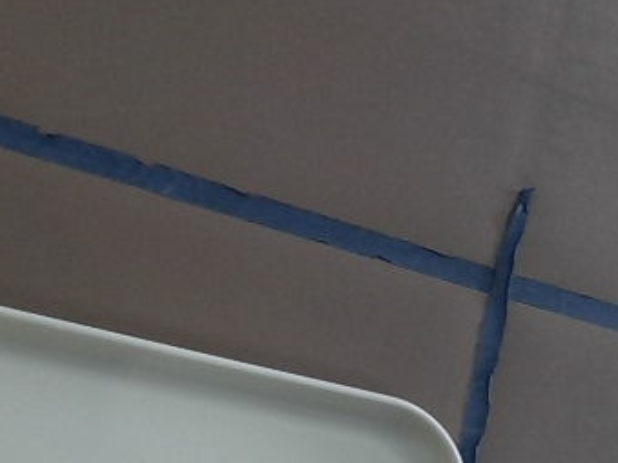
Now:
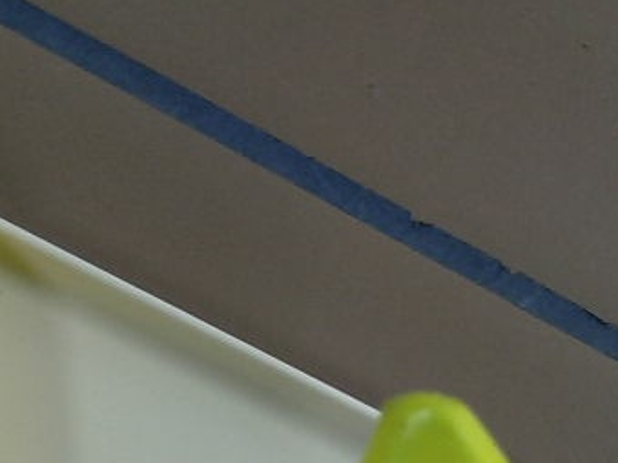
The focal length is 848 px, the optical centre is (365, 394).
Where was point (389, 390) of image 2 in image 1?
[54, 298]
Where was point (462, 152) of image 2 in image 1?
[73, 60]
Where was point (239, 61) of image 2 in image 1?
out of view
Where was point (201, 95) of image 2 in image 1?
out of view
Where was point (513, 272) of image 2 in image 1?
[148, 164]
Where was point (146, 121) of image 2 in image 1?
out of view
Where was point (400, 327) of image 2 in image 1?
[52, 235]
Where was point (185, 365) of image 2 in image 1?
out of view
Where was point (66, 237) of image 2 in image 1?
out of view
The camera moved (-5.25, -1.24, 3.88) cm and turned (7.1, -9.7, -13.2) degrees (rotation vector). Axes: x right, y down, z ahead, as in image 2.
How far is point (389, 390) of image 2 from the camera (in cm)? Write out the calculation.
Match in image 1: (54, 298)
Lens distortion: small
Corrected for the turn = (54, 298) rotated by (-7.1, 9.7, 13.2) degrees = (226, 356)
Parallax in x = 226 - 389 = -163 px
Pixels from centre = 226 - 365 = -139 px
Depth = (focal length · move right - pixels from centre · move ahead) / parallax = (848 · (-5.25) - (-139) · 3.88) / (-163) = (-4452 - (-539.32)) / (-163) = -3912.68 / (-163) = 24.0 cm
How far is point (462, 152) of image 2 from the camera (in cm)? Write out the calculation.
Match in image 1: (73, 60)
Lens distortion: small
Corrected for the turn = (73, 60) rotated by (-7.1, 9.7, 13.2) degrees = (299, 148)
Parallax in x = 299 - 462 = -163 px
Pixels from centre = 299 - 365 = -66 px
Depth = (focal length · move right - pixels from centre · move ahead) / parallax = (848 · (-5.25) - (-66) · 3.88) / (-163) = (-4452 - (-256.08)) / (-163) = -4195.92 / (-163) = 25.7 cm
